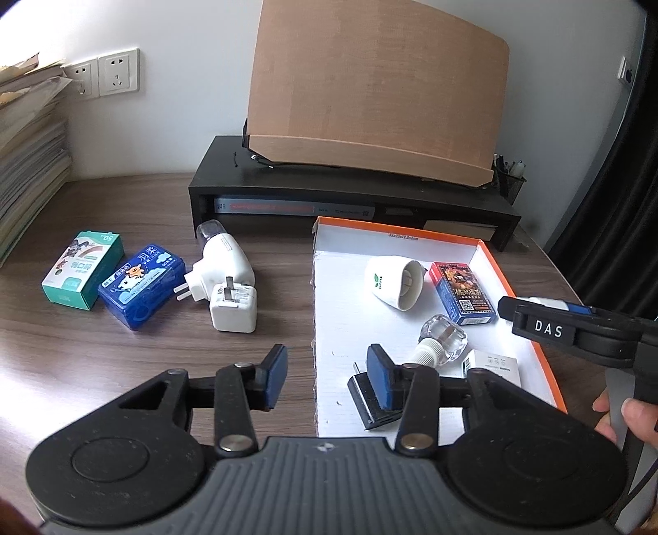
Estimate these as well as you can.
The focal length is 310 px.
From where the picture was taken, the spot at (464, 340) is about 283 mm away.
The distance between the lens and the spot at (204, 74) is 395 mm.
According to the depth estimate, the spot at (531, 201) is 674 mm from the camera.
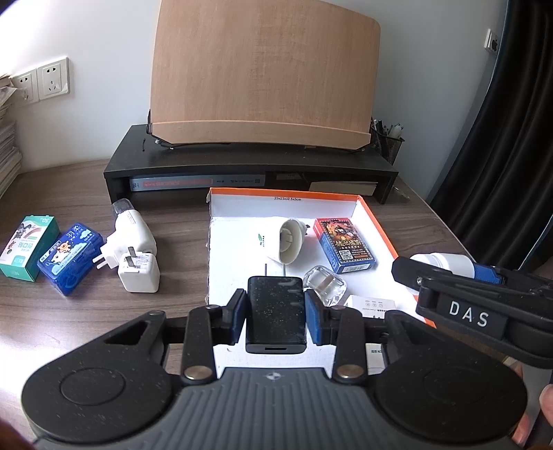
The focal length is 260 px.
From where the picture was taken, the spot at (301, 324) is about 132 mm away.
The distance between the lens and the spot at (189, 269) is 297 mm.
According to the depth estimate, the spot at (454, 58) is 473 mm from the camera.
